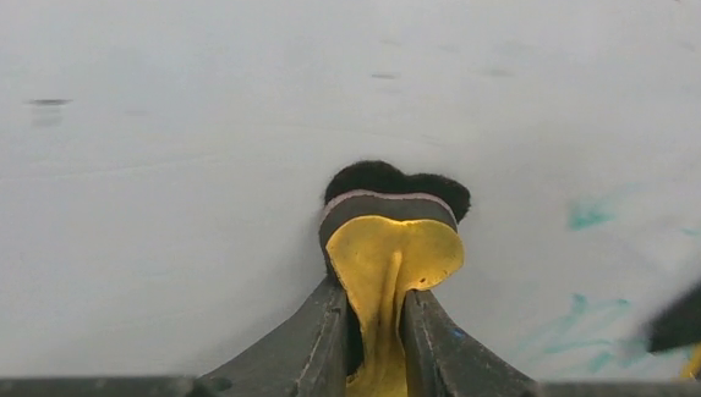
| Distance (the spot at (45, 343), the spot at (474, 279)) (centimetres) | 12.3 |
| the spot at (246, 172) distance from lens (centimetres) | 12.7 |
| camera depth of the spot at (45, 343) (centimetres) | 14.5 |
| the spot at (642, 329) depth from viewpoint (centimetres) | 19.8 |
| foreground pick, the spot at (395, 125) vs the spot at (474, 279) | spot at (395, 125) |
